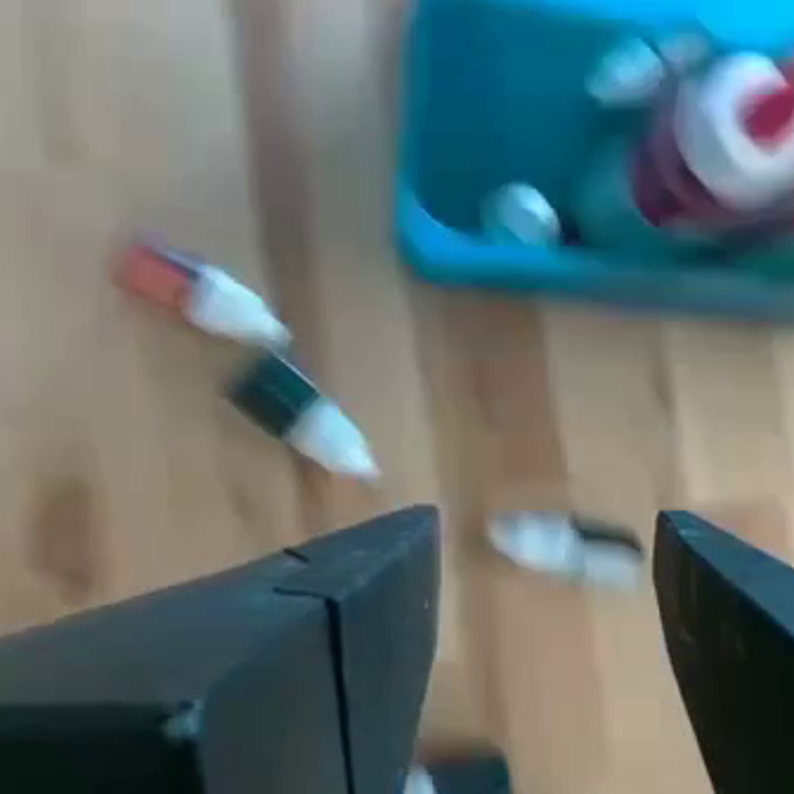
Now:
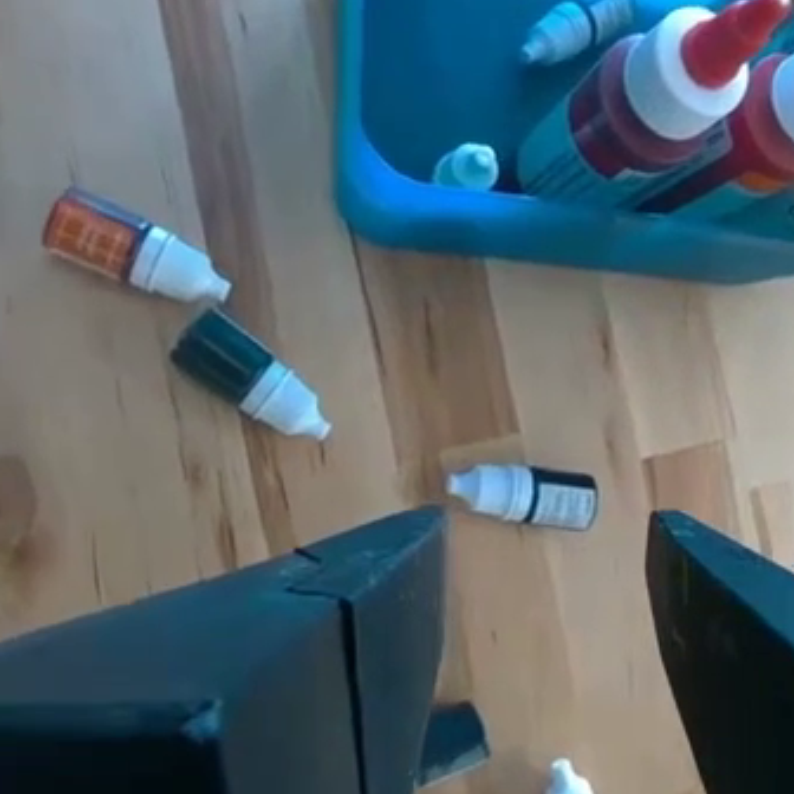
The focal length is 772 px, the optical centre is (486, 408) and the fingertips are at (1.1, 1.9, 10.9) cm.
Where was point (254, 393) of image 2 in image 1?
[298, 428]
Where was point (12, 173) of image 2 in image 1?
[88, 216]
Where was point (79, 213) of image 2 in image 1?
[144, 257]
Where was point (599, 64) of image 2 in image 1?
[656, 116]
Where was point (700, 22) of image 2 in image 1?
[752, 84]
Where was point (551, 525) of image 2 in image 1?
[600, 579]
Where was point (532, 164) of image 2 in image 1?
[593, 209]
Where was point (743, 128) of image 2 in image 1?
out of view
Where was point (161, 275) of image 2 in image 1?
[212, 313]
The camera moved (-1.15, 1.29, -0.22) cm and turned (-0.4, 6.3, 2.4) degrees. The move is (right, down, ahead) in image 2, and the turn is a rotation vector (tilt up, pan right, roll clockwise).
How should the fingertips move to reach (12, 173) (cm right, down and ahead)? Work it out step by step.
In image 1: (88, 216)
Lens distortion: small
With the camera's turn undone = (88, 216) rotated by (0.4, -6.3, -2.4) degrees = (-36, 217)
Parallax in x = -36 - 12 = -48 px
Pixels from centre = -36 - 486 = -522 px
Depth = (focal length * move right - pixels from centre * move ahead) / parallax = (772 * (-1.15) - (-522) * (-0.22)) / (-48) = (-887.8 - 114.84) / (-48) = -1002.64 / (-48) = 20.9 cm
Right of the camera = (x - centre x) * depth / focal length = (12 - 486) * 20.9 / 772 = -12.8 cm
Down from the camera = (y - centre y) * depth / focal length = (173 - 408) * 20.9 / 772 = -6.4 cm
Offset = (right, down, depth) - fingertips = (-12.8, -6.4, 20.9) - (1.1, 1.9, 10.9) = (-13.9, -8.3, 10.0) cm
Is that point where the fingertips would close? no
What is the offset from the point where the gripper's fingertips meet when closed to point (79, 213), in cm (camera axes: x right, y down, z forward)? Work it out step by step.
In image 1: (144, 257)
Lens distortion: small
With the camera's turn undone = (144, 257) rotated by (0.4, -6.3, -2.4) degrees = (30, 260)
Parallax in x = 30 - 79 = -49 px
Pixels from centre = 30 - 486 = -456 px
Depth = (focal length * move right - pixels from centre * move ahead) / parallax = (772 * (-1.15) - (-456) * (-0.22)) / (-49) = (-887.8 - 100.32) / (-49) = -988.12 / (-49) = 20.2 cm
Right of the camera ≈ -10.8 cm
Down from the camera ≈ -5.1 cm
Offset = (right, down, depth) - fingertips = (-10.8, -5.1, 20.2) - (1.1, 1.9, 10.9) = (-11.9, -7.0, 9.3) cm
Is that point where the fingertips would close? no
